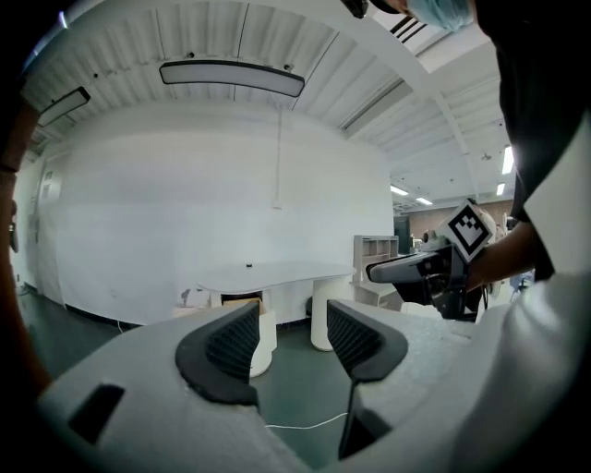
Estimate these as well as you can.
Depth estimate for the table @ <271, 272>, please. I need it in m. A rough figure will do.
About 1.00 m.
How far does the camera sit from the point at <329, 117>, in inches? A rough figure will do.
Close to 65 in.
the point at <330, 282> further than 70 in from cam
nope
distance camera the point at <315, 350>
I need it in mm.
Close to 1047 mm.
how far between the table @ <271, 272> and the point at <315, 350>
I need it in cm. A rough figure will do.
Approximately 86 cm.
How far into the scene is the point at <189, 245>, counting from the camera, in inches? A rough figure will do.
Roughly 41 in from the viewpoint.
